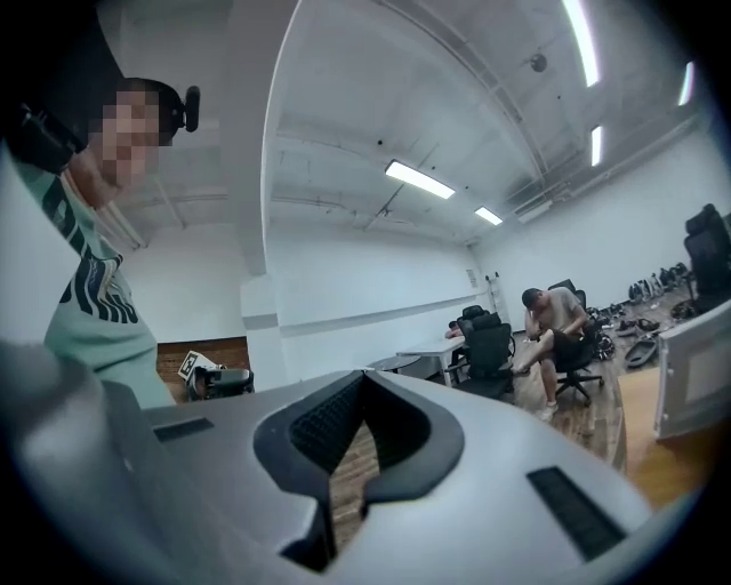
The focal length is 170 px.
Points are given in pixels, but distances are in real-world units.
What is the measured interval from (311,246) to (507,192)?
178.85 inches

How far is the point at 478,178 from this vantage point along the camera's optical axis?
2.69m

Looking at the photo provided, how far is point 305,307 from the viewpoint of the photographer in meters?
2.34

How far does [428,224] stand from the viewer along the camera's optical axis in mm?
3650

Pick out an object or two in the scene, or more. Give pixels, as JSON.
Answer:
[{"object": "microwave door", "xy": [692, 369]}]

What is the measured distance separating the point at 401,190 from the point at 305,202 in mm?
1615

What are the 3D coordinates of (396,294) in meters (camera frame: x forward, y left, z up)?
(3.107, -0.561, -0.078)

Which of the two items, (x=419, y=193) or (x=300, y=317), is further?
(x=419, y=193)

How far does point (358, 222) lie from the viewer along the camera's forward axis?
304.5 cm

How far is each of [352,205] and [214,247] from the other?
2.23m

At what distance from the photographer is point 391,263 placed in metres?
3.26

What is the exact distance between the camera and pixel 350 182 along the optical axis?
2.31 metres

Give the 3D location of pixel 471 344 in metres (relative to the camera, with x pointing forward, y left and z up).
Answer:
(1.768, -1.210, -0.629)

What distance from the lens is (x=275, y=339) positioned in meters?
1.92

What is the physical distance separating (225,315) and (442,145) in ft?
12.52

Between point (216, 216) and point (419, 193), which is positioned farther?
point (419, 193)

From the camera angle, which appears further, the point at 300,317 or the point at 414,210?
the point at 414,210

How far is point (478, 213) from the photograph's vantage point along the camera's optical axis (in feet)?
9.36
